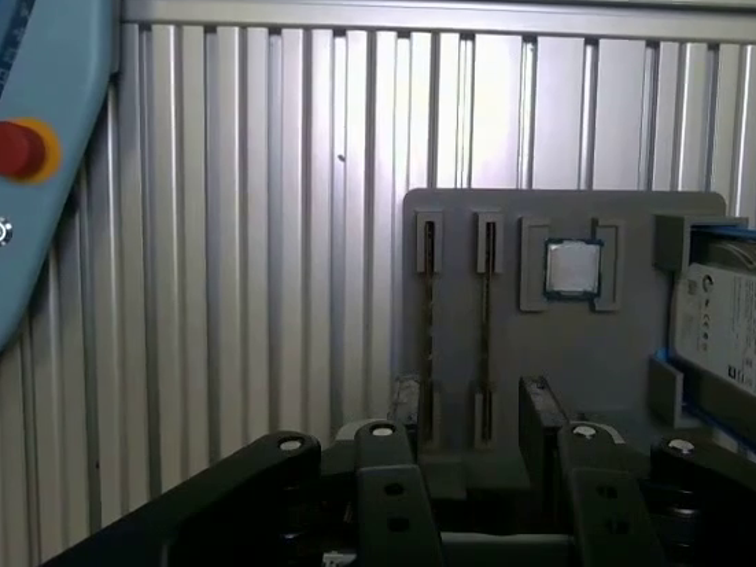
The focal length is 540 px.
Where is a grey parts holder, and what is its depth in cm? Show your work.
Location: (593, 346)
Edge pixels: (404, 319), (666, 322)
Size in pixels = √((666 − 404)² + (322 − 319)²) = 262 px
Actual size ≈ 16.8 cm
Distance from the camera = focal length × actual size ÷ size in pixels = 540 × 16.8 ÷ 262 = 34.6 cm
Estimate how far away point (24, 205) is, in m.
0.305
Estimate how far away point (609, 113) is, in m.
0.343
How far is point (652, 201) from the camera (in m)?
0.341
